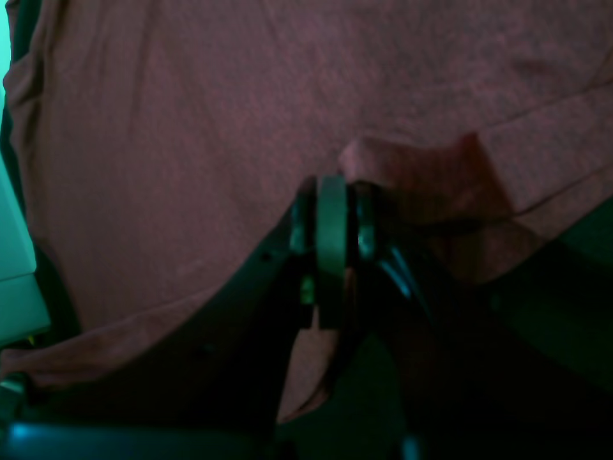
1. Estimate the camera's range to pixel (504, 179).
0.108 meters, roughly.
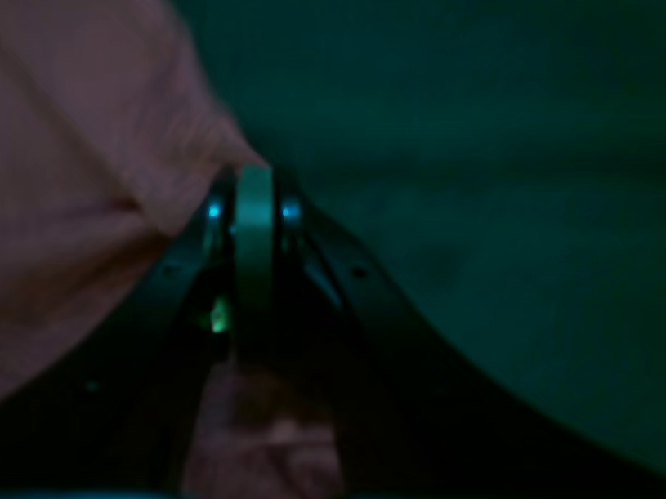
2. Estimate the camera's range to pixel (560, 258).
0.146 meters, roughly.
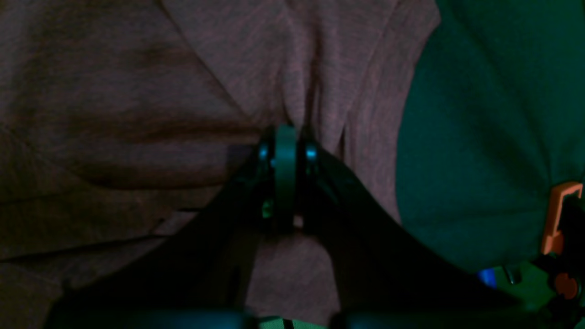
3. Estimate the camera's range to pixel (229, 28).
0.105 meters, roughly.
